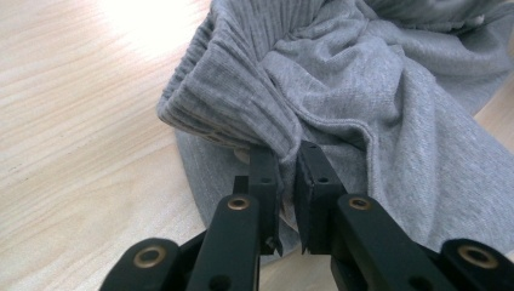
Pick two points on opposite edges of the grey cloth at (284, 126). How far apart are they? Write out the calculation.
Real span ≈ 12.3 cm
Edges: (175, 126), (479, 126)
Apparent span = 479 − 175 = 304 px
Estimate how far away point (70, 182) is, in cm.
14.9
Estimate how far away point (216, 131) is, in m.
0.100
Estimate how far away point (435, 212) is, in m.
0.089
